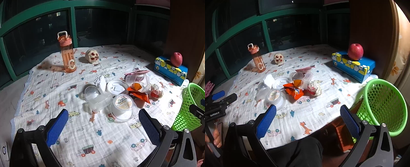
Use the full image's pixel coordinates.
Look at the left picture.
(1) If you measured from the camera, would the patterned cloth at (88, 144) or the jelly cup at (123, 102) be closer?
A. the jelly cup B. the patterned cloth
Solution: B. the patterned cloth
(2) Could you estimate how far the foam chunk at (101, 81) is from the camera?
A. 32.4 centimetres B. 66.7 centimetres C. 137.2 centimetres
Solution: A. 32.4 centimetres
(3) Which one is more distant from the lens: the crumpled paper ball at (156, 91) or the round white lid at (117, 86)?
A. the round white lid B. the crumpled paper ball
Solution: A. the round white lid
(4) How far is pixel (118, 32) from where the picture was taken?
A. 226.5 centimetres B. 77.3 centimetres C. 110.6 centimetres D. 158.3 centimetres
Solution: B. 77.3 centimetres
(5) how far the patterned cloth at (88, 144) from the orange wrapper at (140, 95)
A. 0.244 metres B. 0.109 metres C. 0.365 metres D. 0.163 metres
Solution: A. 0.244 metres
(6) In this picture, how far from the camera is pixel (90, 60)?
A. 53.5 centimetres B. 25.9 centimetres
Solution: A. 53.5 centimetres
